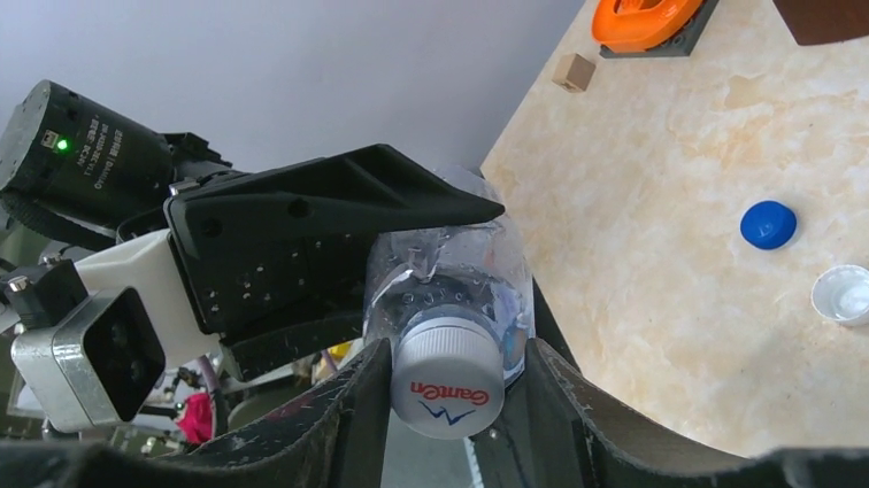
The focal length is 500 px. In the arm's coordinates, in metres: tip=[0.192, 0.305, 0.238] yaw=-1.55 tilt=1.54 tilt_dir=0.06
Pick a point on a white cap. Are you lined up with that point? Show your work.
White cap: pixel (851, 294)
Spot straight below the gripper: (459, 347)
Gap right in the image ≈ 0.054 m
Gap up in the image ≈ 0.077 m
Image right, in the arm's axes = (cos(yaw), sin(yaw)) = (cos(-1.55), sin(-1.55)) = (0.021, -1.000)
Image up, in the arm's axes = (-sin(yaw), cos(yaw)) = (1.000, 0.021)
Move = gap right · image right + gap up · image up = 0.054 · (0.021, -1.000) + 0.077 · (1.000, 0.021) = (0.078, -0.052) m
Target = tip + move = (0.192, 0.305) + (0.078, -0.052) = (0.270, 0.253) m
Distance to move = √(0.078² + (-0.052)²) = 0.094 m
Lined up (within 0.02 m)? 0.094 ≥ 0.02, so no
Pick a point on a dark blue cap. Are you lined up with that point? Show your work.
Dark blue cap: pixel (767, 224)
Spot straight below the gripper: (459, 347)
Gap right in the image ≈ 0.034 m
Gap up in the image ≈ 0.140 m
Image right, in the arm's axes = (cos(yaw), sin(yaw)) = (cos(-1.55), sin(-1.55)) = (0.021, -1.000)
Image up, in the arm's axes = (-sin(yaw), cos(yaw)) = (1.000, 0.021)
Move = gap right · image right + gap up · image up = 0.034 · (0.021, -1.000) + 0.140 · (1.000, 0.021) = (0.141, -0.031) m
Target = tip + move = (0.192, 0.305) + (0.141, -0.031) = (0.333, 0.274) m
Distance to move = √(0.141² + (-0.031)²) = 0.144 m
Lined up (within 0.02 m)? 0.144 ≥ 0.02, so no
